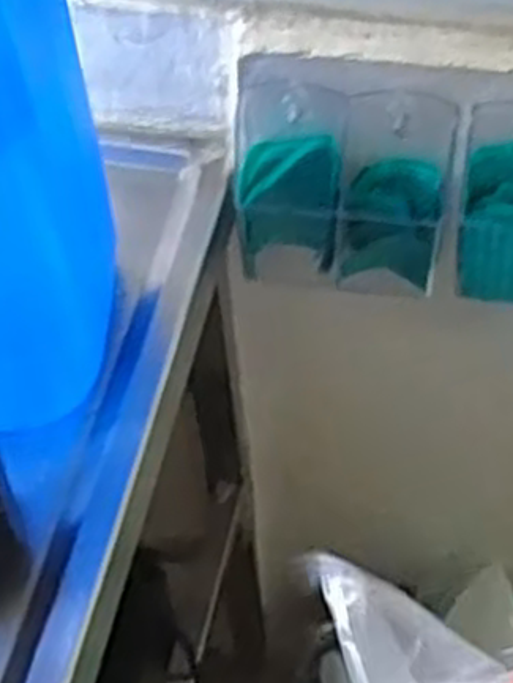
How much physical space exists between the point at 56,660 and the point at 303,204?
308 millimetres

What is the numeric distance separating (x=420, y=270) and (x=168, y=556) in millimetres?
578

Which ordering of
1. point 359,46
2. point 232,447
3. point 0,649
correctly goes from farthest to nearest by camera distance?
point 232,447 → point 359,46 → point 0,649

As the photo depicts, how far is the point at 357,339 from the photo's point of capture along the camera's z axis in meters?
0.945

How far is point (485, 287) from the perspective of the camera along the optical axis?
29.22 inches

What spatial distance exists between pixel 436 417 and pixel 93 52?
1.458ft

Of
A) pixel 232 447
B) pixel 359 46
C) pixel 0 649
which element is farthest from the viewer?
pixel 232 447

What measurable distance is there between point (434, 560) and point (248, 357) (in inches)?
12.02

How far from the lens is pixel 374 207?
0.701 metres

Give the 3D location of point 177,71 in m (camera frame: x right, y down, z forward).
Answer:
(-0.052, -0.178, 0.738)

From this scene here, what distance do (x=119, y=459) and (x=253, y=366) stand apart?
14.65 inches

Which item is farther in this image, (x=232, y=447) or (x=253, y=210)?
(x=232, y=447)

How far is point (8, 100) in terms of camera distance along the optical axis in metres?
0.480

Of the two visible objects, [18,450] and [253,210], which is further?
[253,210]

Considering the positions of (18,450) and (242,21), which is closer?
(18,450)

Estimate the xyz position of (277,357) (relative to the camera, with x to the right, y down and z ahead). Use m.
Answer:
(0.018, 0.013, 0.982)

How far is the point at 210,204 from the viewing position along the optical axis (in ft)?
2.385

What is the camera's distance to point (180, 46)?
2.355 ft

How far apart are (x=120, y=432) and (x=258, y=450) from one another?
16.99 inches

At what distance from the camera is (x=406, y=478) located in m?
1.052

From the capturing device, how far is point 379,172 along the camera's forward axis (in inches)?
27.46

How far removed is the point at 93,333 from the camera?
652 millimetres

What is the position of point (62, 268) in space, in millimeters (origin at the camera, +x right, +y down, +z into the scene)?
(-100, -38, 595)
